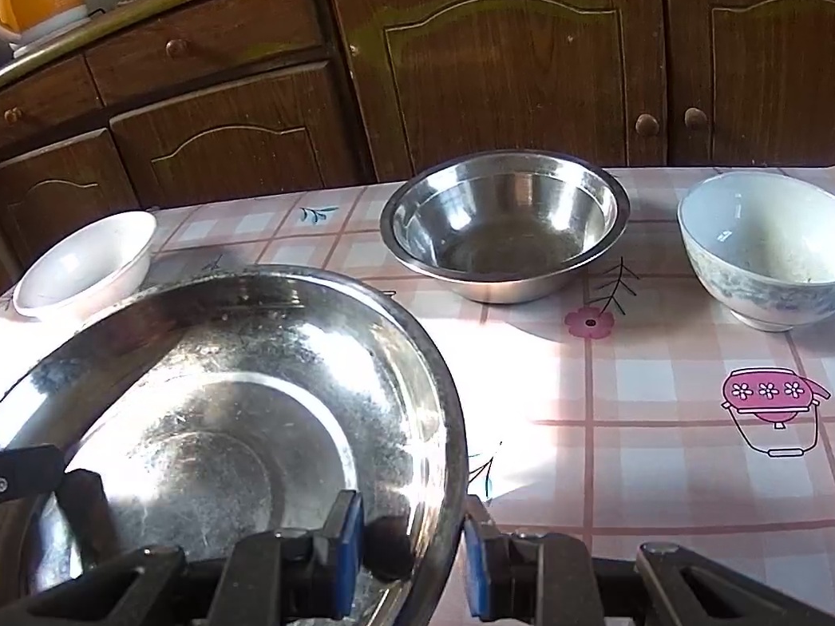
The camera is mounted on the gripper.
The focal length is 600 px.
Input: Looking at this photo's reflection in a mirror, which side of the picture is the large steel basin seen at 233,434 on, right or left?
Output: right
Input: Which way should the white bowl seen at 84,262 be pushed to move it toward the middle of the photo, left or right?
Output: right
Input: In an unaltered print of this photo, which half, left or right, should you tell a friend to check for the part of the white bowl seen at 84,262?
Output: left
